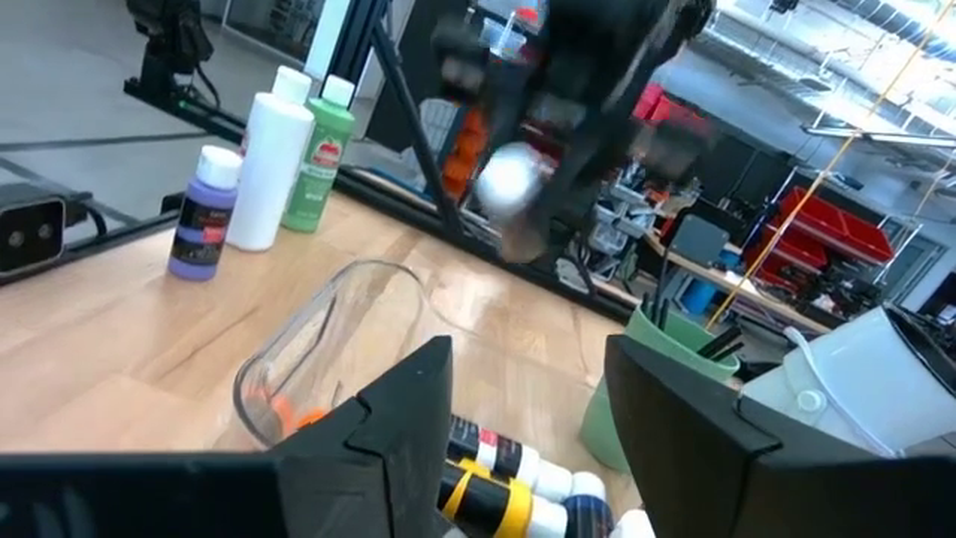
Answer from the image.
1. Shift the hand to face the green bottle at pixel (330, 106): how much over and up or down, in inches? Use a full sentence.
For a straight-on approach to the green bottle at pixel (330, 106), shift the end effector 6.3 in left and 1.6 in up.
2. The small purple bottle at pixel (203, 215), left or right of the fingertips, and how much, in inches? Use a full sentence.
I need to move sideways to line up with the small purple bottle at pixel (203, 215), and the move is 8.3 in left.
3. How far forward must the end effector still travel before its fingertips draw level with the small purple bottle at pixel (203, 215), in inches? Use a full sentence.
Along where the gripper points, the separation between its tips and the small purple bottle at pixel (203, 215) is 9.6 in.
4. Quick check: fingertips to the green bottle at pixel (330, 106), along the approach axis, how far, in inches? Use a full sentence.
In the gripper's forward direction, the gap from the tips to the green bottle at pixel (330, 106) measures 16.1 in.
